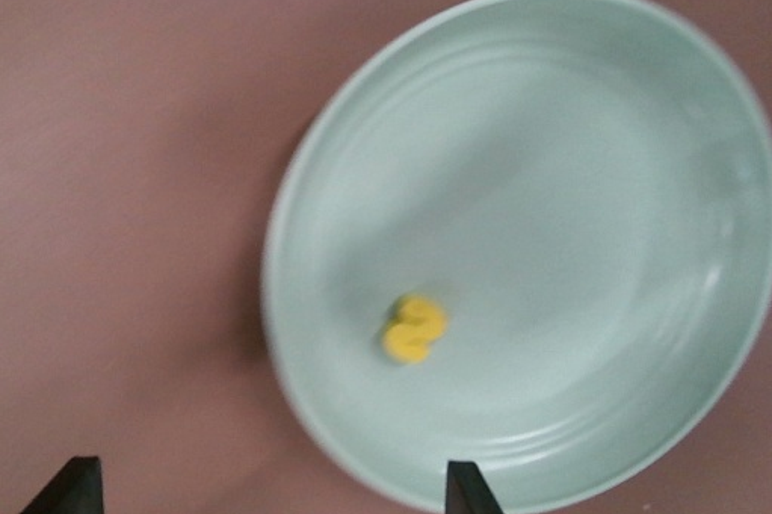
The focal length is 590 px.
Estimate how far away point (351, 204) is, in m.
0.216
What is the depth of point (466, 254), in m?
0.230
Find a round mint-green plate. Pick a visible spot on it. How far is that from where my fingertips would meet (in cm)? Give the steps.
Where the fingertips would meet: pixel (279, 473), depth ≈ 16.4 cm
Round mint-green plate: pixel (617, 92), depth ≈ 21.9 cm
Forward = object depth - fingertip depth = 21.9 - 16.4 = 5.5 cm
Right of the fingertips ≈ 12.4 cm
Down from the fingertips ≈ -12.3 cm
Straight-line distance = √(forward² + right² + down²) = √(5.5² + 12.4² + (-12.3)²) = 18.3 cm
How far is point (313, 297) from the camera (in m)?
0.219
